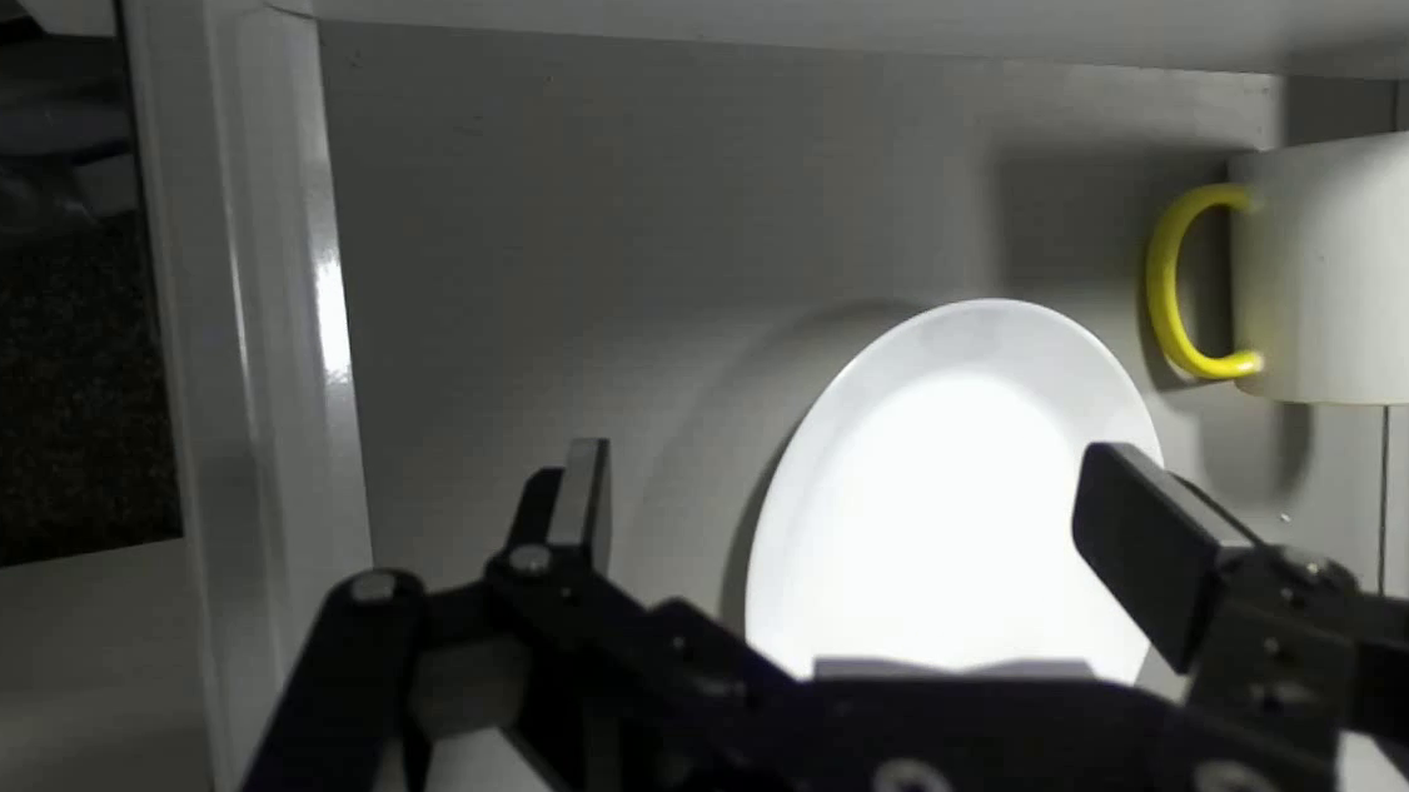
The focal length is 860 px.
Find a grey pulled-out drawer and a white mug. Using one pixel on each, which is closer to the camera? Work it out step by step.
Grey pulled-out drawer: pixel (582, 192), depth ≈ 24.4 cm
White mug: pixel (1360, 268), depth ≈ 30.8 cm
Comparison: 24.4 < 30.8
Closer: grey pulled-out drawer
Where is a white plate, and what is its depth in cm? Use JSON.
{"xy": [946, 503], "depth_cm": 30.7}
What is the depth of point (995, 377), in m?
0.309
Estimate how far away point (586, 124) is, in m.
0.243
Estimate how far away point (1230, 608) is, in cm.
10.0
